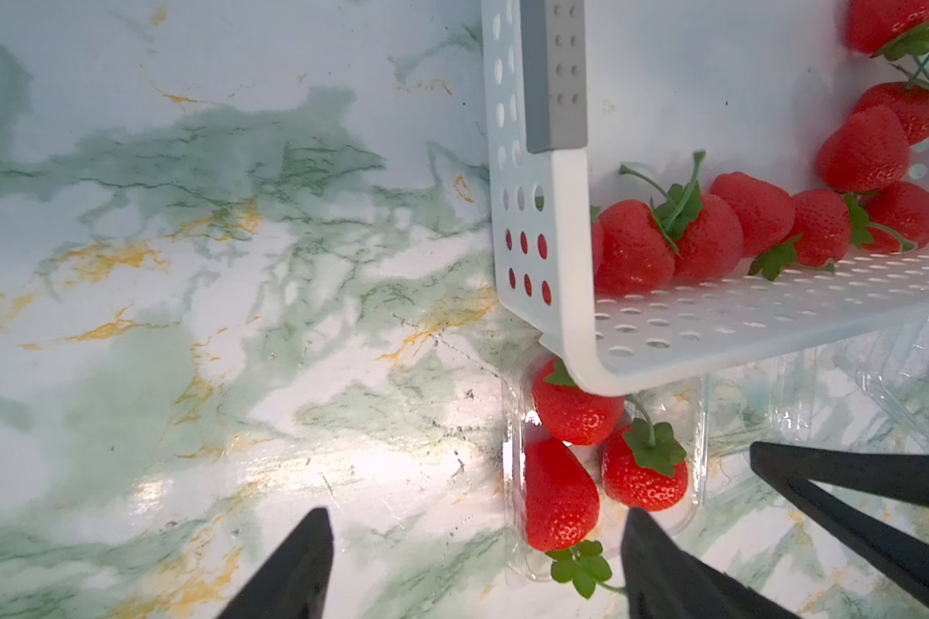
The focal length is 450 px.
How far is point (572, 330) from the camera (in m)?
0.123
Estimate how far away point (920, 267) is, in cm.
23.5
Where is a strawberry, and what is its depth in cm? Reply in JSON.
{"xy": [578, 415], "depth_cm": 19.7}
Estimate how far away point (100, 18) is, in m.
0.143
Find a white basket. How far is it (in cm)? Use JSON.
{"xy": [721, 69], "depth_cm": 23.2}
